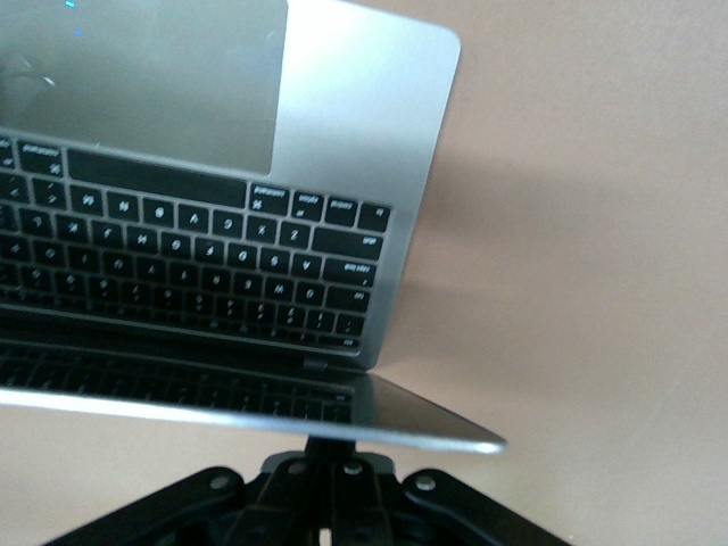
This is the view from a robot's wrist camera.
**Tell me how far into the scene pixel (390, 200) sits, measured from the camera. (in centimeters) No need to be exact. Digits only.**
25

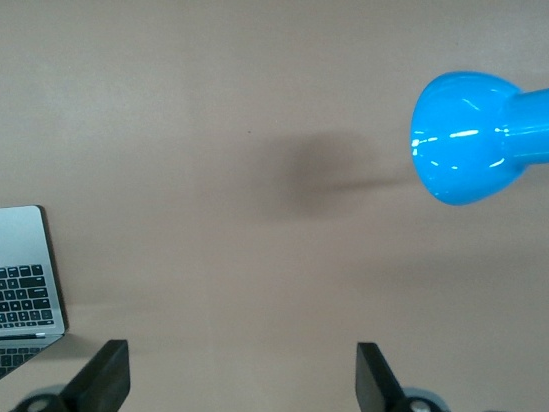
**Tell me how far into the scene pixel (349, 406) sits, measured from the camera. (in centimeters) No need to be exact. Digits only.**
63

